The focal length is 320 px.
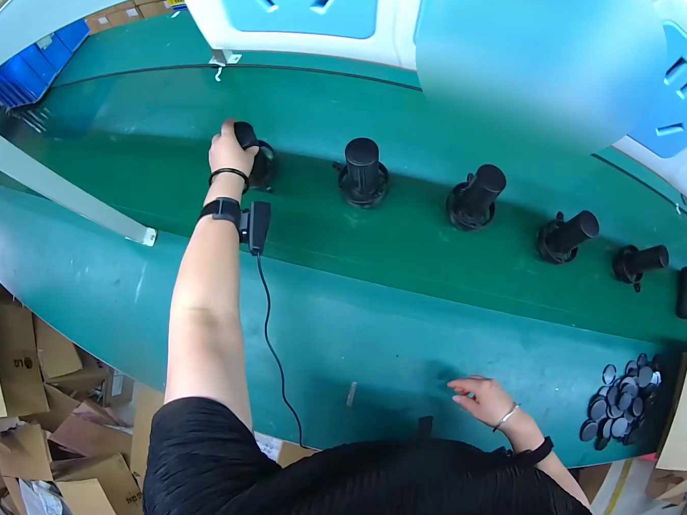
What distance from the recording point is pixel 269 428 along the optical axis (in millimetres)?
542

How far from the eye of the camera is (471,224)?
0.571 metres

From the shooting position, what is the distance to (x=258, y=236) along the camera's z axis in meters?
0.409

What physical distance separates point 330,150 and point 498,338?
527mm

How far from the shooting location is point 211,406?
8.23 inches

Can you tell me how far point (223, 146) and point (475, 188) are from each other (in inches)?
16.23

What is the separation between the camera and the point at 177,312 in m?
0.282

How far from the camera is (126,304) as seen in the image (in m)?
0.594

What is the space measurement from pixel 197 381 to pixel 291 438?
40.0 centimetres

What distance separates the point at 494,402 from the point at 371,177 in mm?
440

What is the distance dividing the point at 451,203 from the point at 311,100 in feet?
1.381

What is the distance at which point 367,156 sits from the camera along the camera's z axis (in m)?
0.490

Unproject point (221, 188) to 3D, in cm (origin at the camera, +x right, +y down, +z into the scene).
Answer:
(-16.7, -9.4, 40.5)

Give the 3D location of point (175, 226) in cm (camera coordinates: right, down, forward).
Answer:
(-37.6, -6.9, 63.3)

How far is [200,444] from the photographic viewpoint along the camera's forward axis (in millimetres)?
168

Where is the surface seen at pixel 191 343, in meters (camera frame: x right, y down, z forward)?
(-0.137, 0.077, 0.252)

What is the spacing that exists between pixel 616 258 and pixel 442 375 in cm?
56.7

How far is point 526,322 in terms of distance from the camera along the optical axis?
57.4cm
